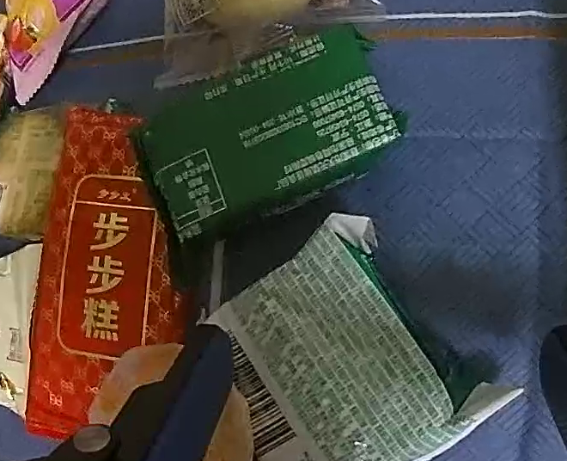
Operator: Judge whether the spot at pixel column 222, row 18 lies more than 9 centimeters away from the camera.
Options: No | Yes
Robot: Yes
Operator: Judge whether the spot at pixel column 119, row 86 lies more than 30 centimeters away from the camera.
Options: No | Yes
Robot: No
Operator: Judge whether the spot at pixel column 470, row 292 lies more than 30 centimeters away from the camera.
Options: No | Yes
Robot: No
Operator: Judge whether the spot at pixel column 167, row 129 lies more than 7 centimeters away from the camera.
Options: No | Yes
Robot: Yes
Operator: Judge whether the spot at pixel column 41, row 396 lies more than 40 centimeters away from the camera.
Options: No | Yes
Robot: No
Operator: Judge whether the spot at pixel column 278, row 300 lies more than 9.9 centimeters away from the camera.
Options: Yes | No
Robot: Yes
